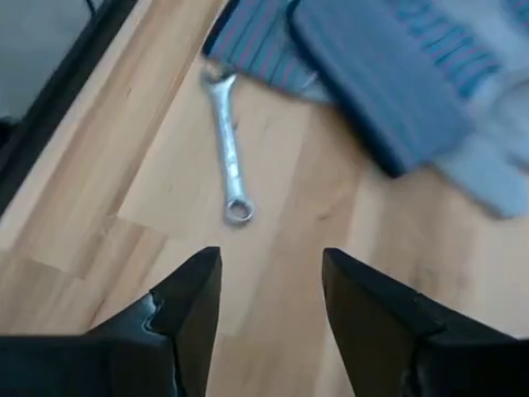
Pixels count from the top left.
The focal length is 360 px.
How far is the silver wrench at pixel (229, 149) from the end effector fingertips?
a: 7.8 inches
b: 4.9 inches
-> b
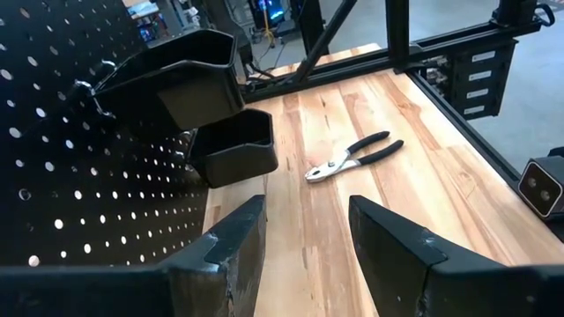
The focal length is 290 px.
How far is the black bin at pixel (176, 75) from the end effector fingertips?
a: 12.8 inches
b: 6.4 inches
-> b
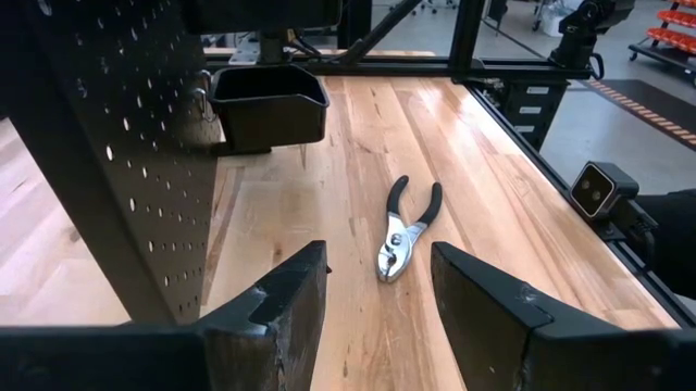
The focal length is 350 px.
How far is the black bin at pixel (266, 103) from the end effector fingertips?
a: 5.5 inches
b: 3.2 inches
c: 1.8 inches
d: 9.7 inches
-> d
